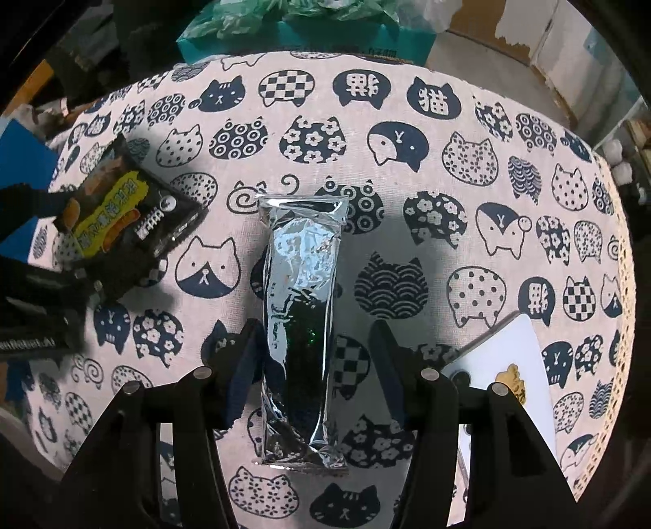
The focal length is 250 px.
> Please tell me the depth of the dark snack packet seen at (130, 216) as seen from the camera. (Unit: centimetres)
About 11.8 cm.
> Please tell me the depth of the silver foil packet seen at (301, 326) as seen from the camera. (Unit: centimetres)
About 9.9 cm.
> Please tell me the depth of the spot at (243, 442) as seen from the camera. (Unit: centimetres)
About 10.8 cm.
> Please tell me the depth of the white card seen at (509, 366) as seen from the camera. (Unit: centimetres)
About 10.0 cm.
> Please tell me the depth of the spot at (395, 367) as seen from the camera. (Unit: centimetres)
About 8.3 cm.
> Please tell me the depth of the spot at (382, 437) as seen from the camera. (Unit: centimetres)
About 10.7 cm.
